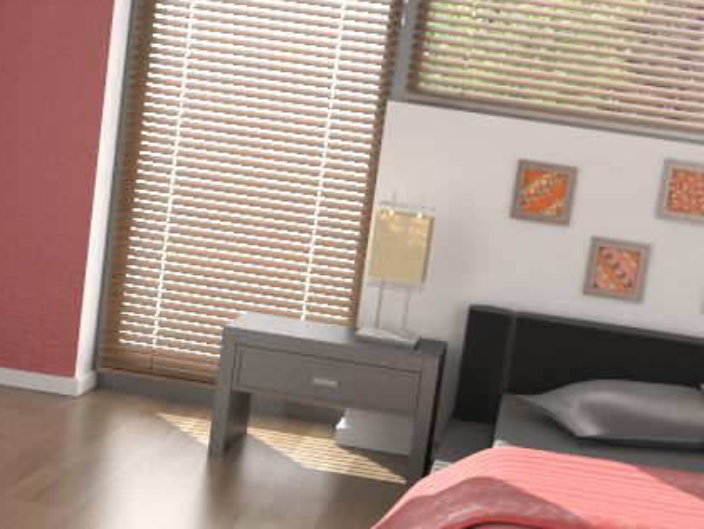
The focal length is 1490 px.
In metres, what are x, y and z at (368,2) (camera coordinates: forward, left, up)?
(5.33, -0.06, 0.92)

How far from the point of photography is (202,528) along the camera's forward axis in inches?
157

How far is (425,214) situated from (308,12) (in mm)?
867

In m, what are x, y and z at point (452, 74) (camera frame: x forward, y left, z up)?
(5.31, -0.36, 0.67)

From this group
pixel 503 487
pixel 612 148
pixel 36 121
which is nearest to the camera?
pixel 503 487

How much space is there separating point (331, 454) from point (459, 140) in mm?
1148

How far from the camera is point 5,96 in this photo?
5.36m

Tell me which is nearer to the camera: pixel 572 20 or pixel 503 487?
pixel 503 487

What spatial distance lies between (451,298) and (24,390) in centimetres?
158

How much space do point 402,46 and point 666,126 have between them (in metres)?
0.98

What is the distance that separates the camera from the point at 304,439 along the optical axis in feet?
17.1

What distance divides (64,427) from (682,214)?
2173mm

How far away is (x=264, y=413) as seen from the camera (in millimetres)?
5537

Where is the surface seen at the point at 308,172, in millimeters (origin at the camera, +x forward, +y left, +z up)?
(5422, 156, 331)

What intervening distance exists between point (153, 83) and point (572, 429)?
7.02 ft

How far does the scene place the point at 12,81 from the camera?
17.5 feet

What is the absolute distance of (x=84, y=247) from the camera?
5369 millimetres

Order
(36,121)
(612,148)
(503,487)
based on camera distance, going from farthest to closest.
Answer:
1. (36,121)
2. (612,148)
3. (503,487)

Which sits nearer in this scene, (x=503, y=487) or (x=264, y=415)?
(x=503, y=487)

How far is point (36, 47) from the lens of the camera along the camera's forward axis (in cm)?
533

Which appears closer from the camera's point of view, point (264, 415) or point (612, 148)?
point (612, 148)

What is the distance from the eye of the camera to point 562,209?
16.5 ft

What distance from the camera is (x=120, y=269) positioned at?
554 centimetres
